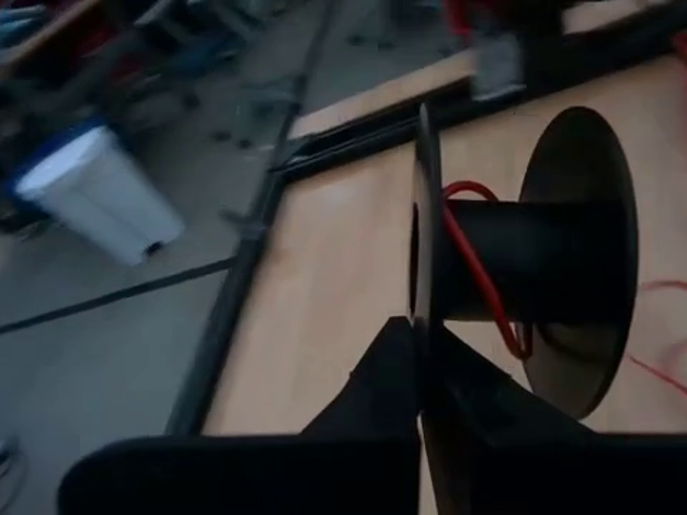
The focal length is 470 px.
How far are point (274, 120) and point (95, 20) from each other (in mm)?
1602

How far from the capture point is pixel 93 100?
11.707 ft

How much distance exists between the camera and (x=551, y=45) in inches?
18.79

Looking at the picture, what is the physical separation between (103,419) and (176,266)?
784 mm

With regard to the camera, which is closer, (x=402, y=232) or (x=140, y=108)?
(x=402, y=232)

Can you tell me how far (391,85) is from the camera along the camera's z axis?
71.0 centimetres

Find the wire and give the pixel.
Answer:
(471,265)

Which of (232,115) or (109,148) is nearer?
(109,148)

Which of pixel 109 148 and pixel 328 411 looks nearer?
pixel 328 411

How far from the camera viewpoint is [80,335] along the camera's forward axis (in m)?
2.395

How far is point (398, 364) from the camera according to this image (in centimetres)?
7.9

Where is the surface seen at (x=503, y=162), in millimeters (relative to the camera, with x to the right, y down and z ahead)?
(167, -99, 471)

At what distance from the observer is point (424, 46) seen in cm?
260.6

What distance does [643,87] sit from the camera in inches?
17.31

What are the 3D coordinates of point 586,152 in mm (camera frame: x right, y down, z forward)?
(58, -25, 107)

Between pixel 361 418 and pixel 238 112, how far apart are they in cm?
360.5

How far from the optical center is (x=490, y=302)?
0.358 feet

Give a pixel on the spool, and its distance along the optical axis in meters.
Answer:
[521,265], 0.110 meters

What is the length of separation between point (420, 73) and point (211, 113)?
10.852 feet
